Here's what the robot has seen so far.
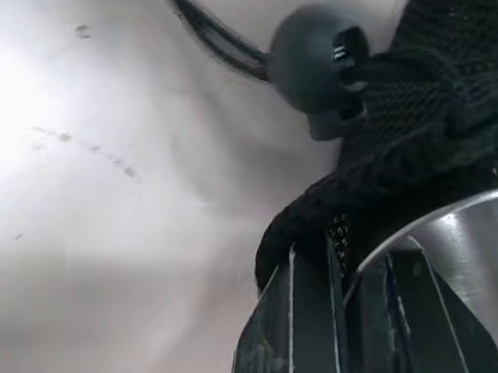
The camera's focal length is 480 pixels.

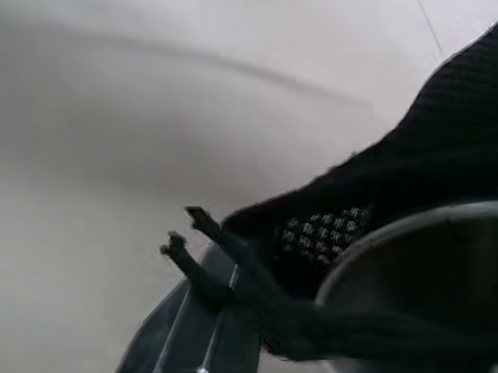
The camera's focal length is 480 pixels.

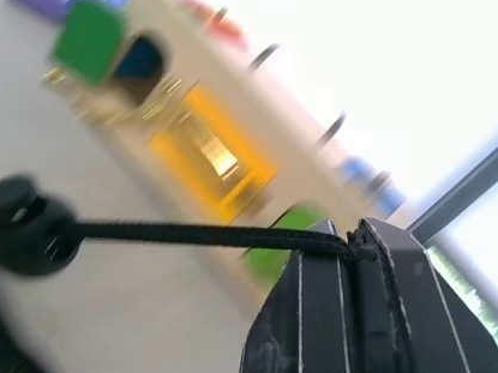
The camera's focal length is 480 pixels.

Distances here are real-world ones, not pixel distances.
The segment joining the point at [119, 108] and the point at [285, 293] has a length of 0.365 meters.
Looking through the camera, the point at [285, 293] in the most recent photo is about 0.071 meters away.
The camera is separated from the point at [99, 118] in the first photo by 0.097 meters.
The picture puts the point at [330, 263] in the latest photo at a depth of 0.075 meters.
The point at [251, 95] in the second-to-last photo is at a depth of 0.200 meters.
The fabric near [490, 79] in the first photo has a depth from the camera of 0.069 meters.
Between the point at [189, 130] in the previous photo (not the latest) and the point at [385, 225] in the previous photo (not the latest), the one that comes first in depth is the point at [385, 225] in the previous photo (not the latest).
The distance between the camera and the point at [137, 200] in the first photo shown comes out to 0.101 meters.
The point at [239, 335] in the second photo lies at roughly 0.068 meters from the camera.
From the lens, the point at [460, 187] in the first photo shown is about 0.068 meters away.
